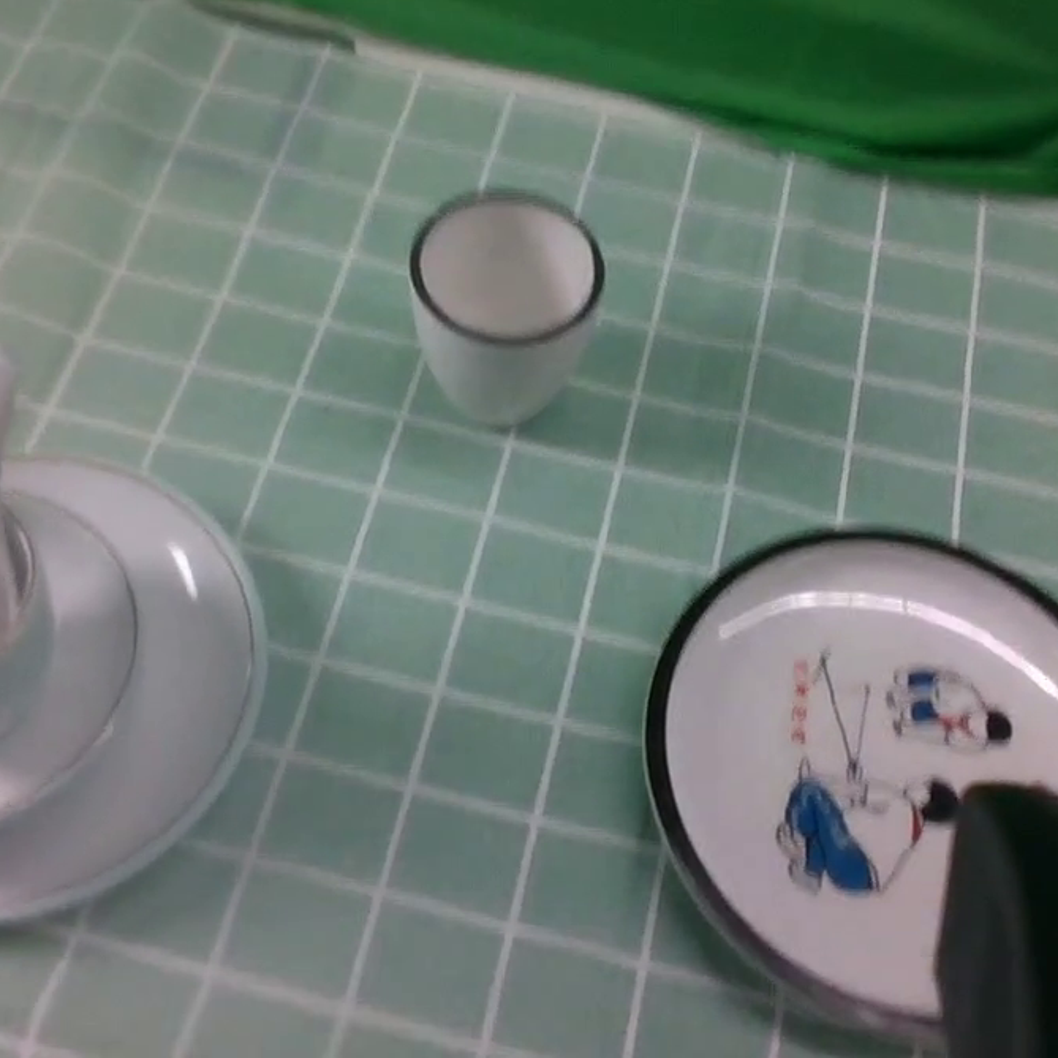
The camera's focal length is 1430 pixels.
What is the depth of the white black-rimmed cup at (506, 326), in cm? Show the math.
Physical size ≈ 9.6 cm
Endpoints: (506, 190), (506, 426)
Size in pixels = 426 - 190 = 236 px
Depth = focal length · physical size / size in pixels = 1430 · 9.6 / 236 = 58.2 cm
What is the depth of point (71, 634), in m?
0.496
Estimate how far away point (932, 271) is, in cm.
68.5
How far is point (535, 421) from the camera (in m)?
0.623
